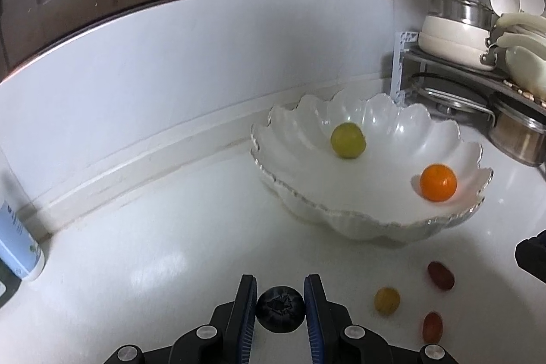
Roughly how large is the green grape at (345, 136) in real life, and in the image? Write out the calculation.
Actual size: about 4.7 cm
Edges: (339, 125), (356, 157)
Size in pixels = sqrt((356 - 339)^2 + (157 - 125)^2) = 36 px
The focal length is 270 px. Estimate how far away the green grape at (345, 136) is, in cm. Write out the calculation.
Distance = focal length * actual size / size in pixels = 270 * 4.7 / 36 = 35.2 cm
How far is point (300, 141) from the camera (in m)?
0.354
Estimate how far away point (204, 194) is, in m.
0.332
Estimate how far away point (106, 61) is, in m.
0.245
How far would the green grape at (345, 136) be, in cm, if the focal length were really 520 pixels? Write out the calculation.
Distance = focal length * actual size / size in pixels = 520 * 4.7 / 36 = 67.9 cm
